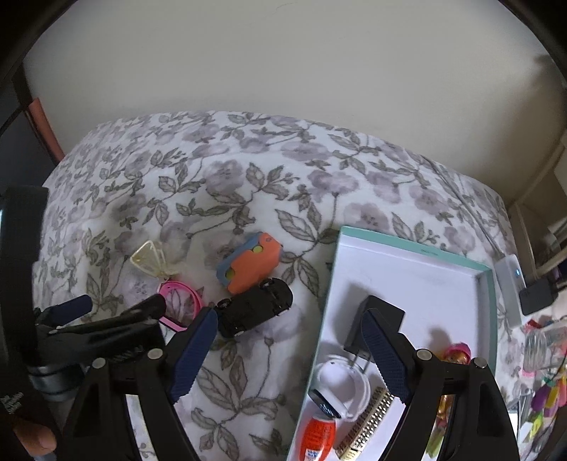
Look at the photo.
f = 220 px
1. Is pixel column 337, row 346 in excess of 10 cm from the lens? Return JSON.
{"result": true}
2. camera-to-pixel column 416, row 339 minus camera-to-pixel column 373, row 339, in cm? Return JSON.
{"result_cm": 9.7}
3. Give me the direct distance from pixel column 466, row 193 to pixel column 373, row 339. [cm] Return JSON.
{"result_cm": 39.8}
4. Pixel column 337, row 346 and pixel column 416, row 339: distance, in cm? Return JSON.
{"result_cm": 9.0}
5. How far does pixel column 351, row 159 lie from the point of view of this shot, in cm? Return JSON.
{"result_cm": 31.8}
